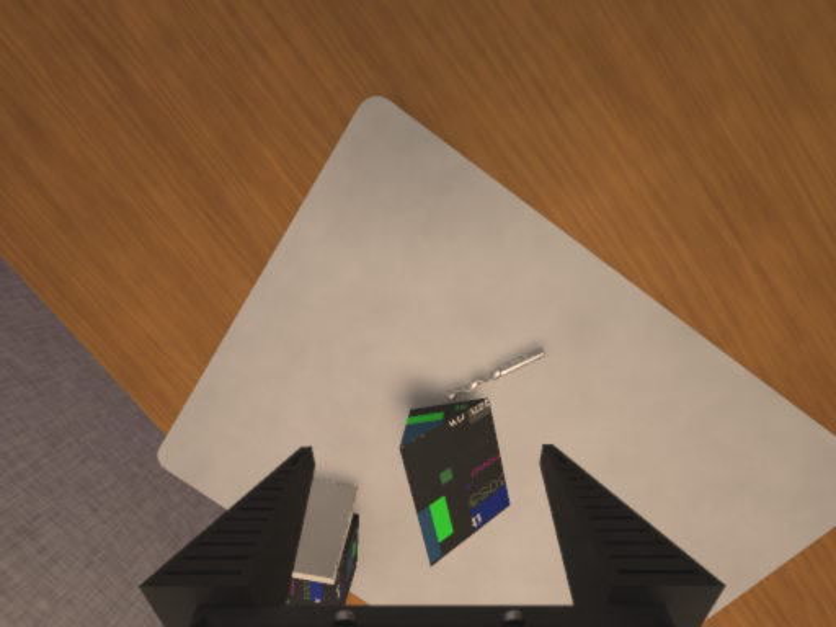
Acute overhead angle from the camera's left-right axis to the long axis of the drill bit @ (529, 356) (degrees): 30
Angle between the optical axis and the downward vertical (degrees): 16
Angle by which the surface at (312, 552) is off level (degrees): 68
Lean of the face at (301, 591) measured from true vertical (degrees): 90
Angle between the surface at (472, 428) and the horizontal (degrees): 40
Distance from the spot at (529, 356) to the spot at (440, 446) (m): 0.10
